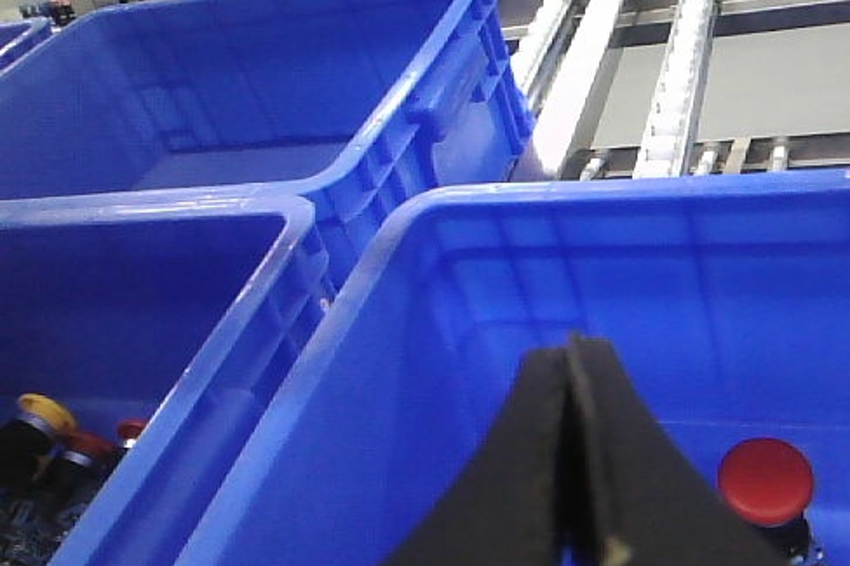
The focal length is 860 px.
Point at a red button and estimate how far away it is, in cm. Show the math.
Position in the image: (763, 478)
Opposite edges: (765, 439), (765, 525)
Size in pixels = 525 - 439 = 86 px
True size ≈ 3.6 cm
Depth = focal length * true size / size in pixels = 860 * 3.6 / 86 = 36.0 cm
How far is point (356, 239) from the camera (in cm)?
48.5
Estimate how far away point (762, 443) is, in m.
0.37
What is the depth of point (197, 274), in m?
0.49
